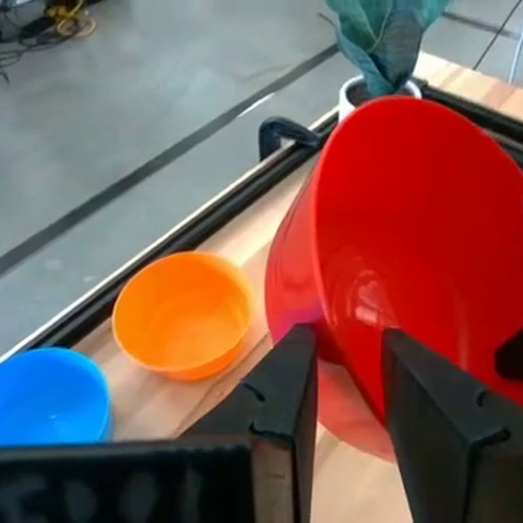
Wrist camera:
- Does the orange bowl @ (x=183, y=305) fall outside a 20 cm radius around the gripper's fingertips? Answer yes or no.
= yes
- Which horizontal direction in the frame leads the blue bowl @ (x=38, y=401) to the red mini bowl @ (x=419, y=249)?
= right
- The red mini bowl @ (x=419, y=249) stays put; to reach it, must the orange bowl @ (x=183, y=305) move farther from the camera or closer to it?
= closer
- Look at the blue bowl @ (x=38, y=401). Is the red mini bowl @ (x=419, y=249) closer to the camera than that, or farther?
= closer
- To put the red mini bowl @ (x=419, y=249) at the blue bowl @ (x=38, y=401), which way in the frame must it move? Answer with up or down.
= down
